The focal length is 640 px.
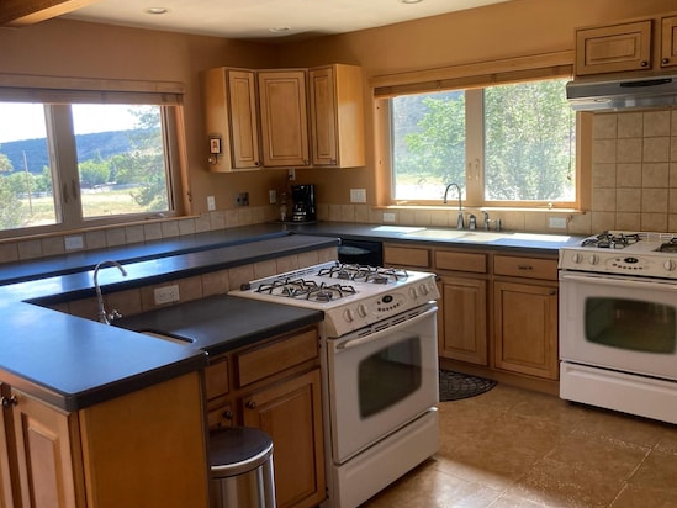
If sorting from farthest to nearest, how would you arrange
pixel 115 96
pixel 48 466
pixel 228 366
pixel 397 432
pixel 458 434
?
pixel 115 96 > pixel 458 434 > pixel 397 432 > pixel 228 366 > pixel 48 466

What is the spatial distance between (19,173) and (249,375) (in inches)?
102

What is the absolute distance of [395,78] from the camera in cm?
487

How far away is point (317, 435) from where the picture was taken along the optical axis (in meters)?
2.53

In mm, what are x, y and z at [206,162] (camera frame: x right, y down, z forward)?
(-1042, -727, 5040)

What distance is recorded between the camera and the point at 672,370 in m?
3.26

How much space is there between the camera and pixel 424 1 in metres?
4.13

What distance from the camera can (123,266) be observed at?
2.84 m

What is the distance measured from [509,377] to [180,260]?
7.24 feet

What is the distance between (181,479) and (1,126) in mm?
3188

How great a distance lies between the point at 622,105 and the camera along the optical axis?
3.52m

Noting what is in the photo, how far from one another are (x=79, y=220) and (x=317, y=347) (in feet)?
8.30

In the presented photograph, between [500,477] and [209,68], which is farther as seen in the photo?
[209,68]

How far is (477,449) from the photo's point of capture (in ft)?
10.5

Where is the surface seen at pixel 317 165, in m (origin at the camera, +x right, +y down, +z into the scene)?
(-0.17, -0.71, 5.14)

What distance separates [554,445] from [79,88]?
11.9 feet

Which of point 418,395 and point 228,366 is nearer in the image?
point 228,366

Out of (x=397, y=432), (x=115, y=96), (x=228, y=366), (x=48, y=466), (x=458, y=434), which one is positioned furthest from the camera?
(x=115, y=96)

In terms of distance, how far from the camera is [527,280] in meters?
3.78

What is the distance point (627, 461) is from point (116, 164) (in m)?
3.69

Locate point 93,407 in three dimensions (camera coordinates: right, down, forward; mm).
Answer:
(-526, 329, 1379)

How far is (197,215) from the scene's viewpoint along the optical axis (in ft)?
16.4

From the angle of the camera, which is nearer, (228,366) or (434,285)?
(228,366)
